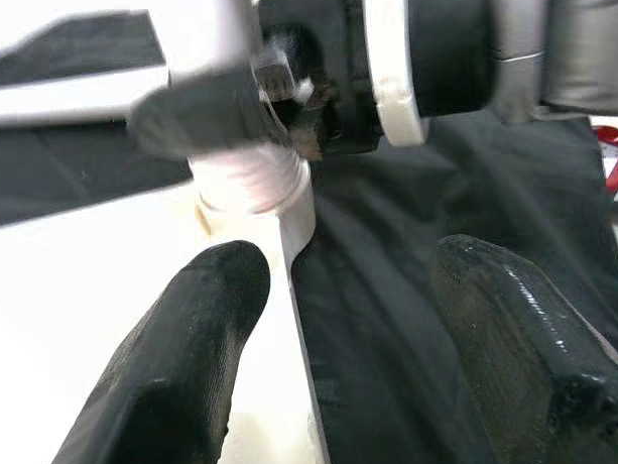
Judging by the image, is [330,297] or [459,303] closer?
[459,303]

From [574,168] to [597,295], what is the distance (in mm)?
85

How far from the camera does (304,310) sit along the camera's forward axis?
0.19 m

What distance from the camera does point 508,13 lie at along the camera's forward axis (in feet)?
0.33

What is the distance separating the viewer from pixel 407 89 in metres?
0.11

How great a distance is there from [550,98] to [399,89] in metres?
0.04

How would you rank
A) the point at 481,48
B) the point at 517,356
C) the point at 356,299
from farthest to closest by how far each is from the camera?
1. the point at 356,299
2. the point at 481,48
3. the point at 517,356

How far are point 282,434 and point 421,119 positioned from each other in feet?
0.38

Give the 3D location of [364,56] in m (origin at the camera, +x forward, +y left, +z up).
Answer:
(0.109, -0.015, 0.047)

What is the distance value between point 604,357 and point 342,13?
0.321ft

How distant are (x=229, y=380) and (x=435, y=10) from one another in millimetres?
99

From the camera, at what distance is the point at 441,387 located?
0.503 feet

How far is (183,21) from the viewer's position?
127mm

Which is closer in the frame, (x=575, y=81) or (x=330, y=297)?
(x=575, y=81)

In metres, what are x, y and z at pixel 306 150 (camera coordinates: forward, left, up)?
(0.123, 0.001, 0.025)

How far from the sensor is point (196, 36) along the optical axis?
129 millimetres

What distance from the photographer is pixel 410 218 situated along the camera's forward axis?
8.44 inches

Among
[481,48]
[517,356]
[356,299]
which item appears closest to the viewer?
[517,356]

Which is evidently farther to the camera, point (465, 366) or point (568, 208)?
point (568, 208)

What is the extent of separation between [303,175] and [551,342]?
140 mm

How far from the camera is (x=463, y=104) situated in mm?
116

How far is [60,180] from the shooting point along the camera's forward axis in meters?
0.27

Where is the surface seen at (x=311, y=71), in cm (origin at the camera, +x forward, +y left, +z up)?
(11.7, -0.1, 4.6)
